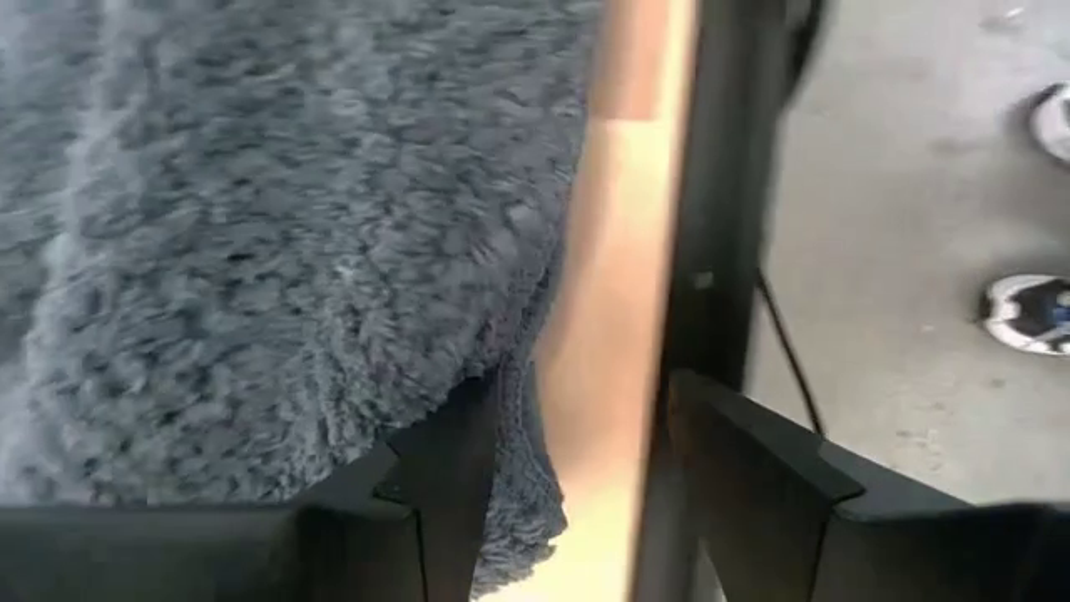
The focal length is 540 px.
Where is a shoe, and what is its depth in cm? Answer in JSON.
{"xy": [1027, 300], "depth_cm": 76.8}
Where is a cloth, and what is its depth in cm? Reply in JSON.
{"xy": [288, 164], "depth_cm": 10.6}
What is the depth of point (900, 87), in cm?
81.3
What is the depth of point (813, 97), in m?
0.826
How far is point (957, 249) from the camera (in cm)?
82.1
